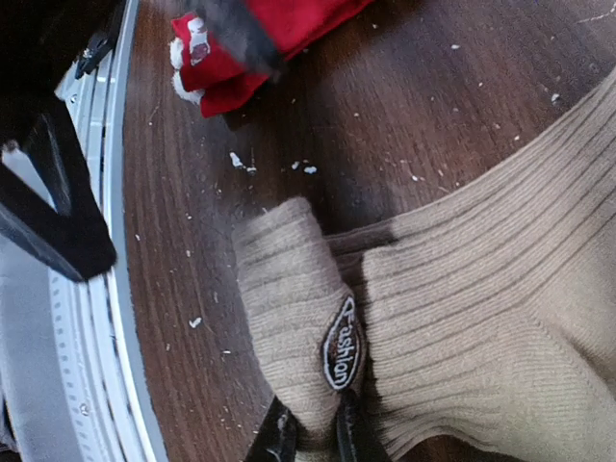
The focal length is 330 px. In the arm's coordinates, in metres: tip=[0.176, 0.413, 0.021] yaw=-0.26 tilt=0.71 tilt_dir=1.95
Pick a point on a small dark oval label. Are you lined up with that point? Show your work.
Small dark oval label: pixel (339, 344)
Where the gripper would land if lowered vertically: (334, 392)
Offset right in the image ≈ 0.013 m
Offset up in the image ≈ 0.023 m
Image right, in the arm's axes = (cos(yaw), sin(yaw)) = (cos(-0.26), sin(-0.26)) = (0.966, -0.257)
Image up, in the arm's axes = (-sin(yaw), cos(yaw)) = (0.257, 0.966)
Move = offset right × image right + offset up × image up = 0.013 × (0.966, -0.257) + 0.023 × (0.257, 0.966) = (0.018, 0.019) m
Goal = tip + move = (0.176, 0.413) + (0.018, 0.019) = (0.194, 0.432) m
Distance to move = √(0.018² + 0.019²) = 0.026 m
Lined up (within 0.02 m)? 0.026 ≥ 0.02, so no
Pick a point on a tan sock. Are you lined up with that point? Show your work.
Tan sock: pixel (462, 318)
Where the gripper would land if lowered vertically: (334, 392)
Offset right in the image ≈ 0.043 m
Offset up in the image ≈ 0.027 m
Image right, in the arm's axes = (cos(yaw), sin(yaw)) = (cos(-0.26), sin(-0.26)) = (0.966, -0.257)
Image up, in the arm's axes = (-sin(yaw), cos(yaw)) = (0.257, 0.966)
Move = offset right × image right + offset up × image up = 0.043 × (0.966, -0.257) + 0.027 × (0.257, 0.966) = (0.048, 0.015) m
Goal = tip + move = (0.176, 0.413) + (0.048, 0.015) = (0.224, 0.428) m
Distance to move = √(0.048² + 0.015²) = 0.050 m
Lined up (within 0.02 m)? 0.050 ≥ 0.02, so no
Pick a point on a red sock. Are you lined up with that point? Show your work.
Red sock: pixel (231, 77)
Where the gripper would land if lowered vertically: (334, 392)
Offset right in the image ≈ -0.038 m
Offset up in the image ≈ 0.122 m
Image right, in the arm's axes = (cos(yaw), sin(yaw)) = (cos(-0.26), sin(-0.26)) = (0.966, -0.257)
Image up, in the arm's axes = (-sin(yaw), cos(yaw)) = (0.257, 0.966)
Move = offset right × image right + offset up × image up = -0.038 × (0.966, -0.257) + 0.122 × (0.257, 0.966) = (-0.005, 0.128) m
Goal = tip + move = (0.176, 0.413) + (-0.005, 0.128) = (0.171, 0.541) m
Distance to move = √((-0.005)² + 0.128²) = 0.128 m
Lined up (within 0.02 m)? 0.128 ≥ 0.02, so no
